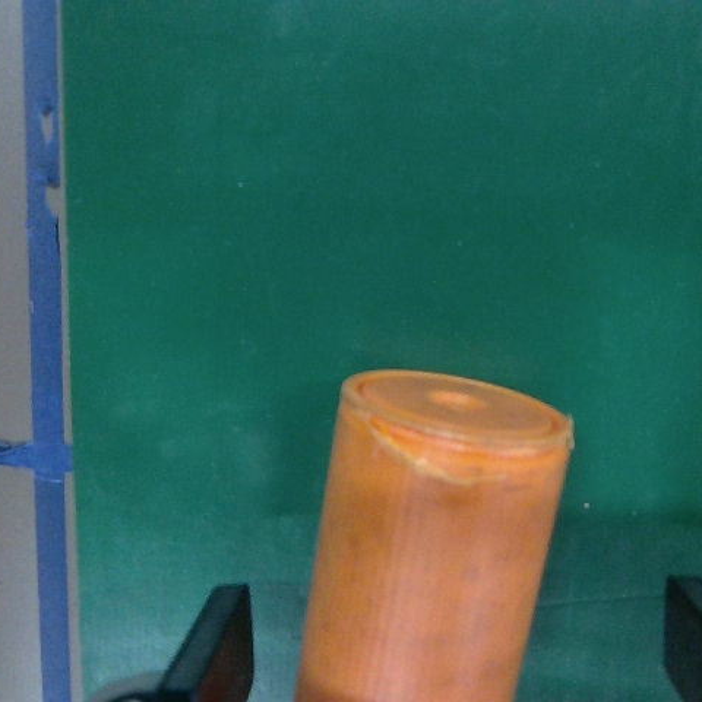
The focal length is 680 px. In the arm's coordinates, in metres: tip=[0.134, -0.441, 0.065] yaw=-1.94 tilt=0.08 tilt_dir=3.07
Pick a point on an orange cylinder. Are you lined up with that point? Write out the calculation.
Orange cylinder: pixel (448, 467)
Going straight down, the gripper lands at: (455, 600)
Offset right in the picture ~ -0.004 m
Offset up in the picture ~ 0.043 m
Picture right, in the arm's axes = (cos(yaw), sin(yaw)) = (cos(-1.94), sin(-1.94)) = (-0.361, -0.933)
Picture up, in the arm's axes = (-sin(yaw), cos(yaw)) = (0.933, -0.361)
Move = offset right * picture right + offset up * picture up = -0.004 * (-0.361, -0.933) + 0.043 * (0.933, -0.361) = (0.042, -0.012) m
New position = tip + move = (0.134, -0.441) + (0.042, -0.012) = (0.176, -0.453) m
Length of the move = sqrt(0.042**2 + (-0.012)**2) = 0.044 m
Lined up (within 0.02 m)? 0.044 >= 0.02, so no
